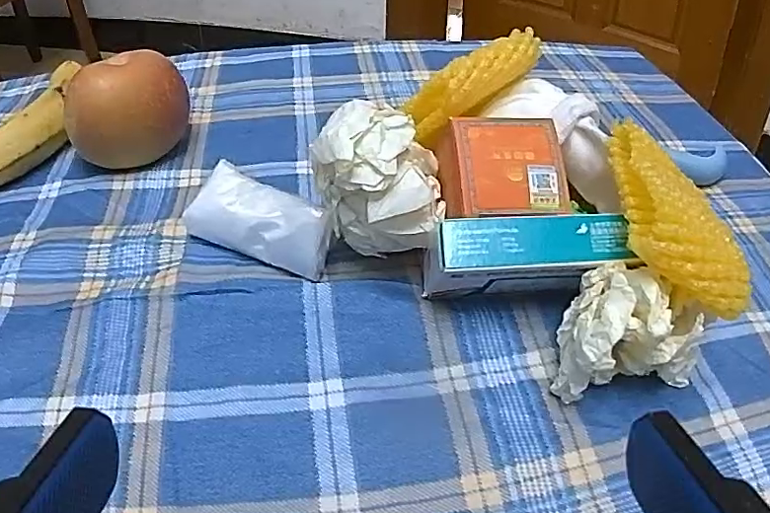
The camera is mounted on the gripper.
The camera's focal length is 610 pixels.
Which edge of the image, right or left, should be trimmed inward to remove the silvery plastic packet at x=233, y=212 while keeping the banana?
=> right
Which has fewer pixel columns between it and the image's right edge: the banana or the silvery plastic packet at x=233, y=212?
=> the silvery plastic packet
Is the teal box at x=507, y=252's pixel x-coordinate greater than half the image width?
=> yes
